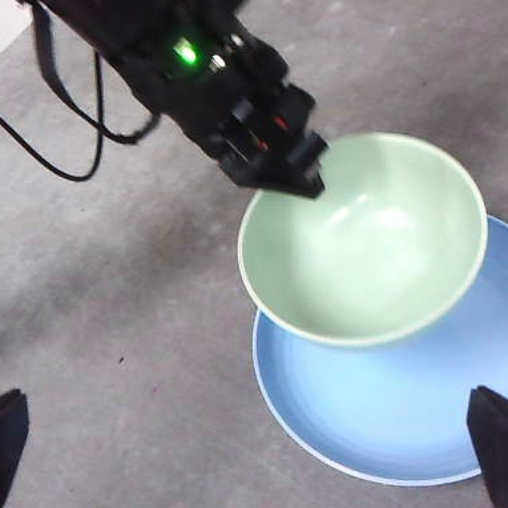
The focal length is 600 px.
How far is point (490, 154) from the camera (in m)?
0.474
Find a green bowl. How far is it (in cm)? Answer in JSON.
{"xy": [362, 265], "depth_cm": 38.3}
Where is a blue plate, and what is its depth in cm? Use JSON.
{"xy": [379, 411], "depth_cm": 38.2}
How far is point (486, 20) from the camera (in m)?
0.562
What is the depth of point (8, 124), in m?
0.713
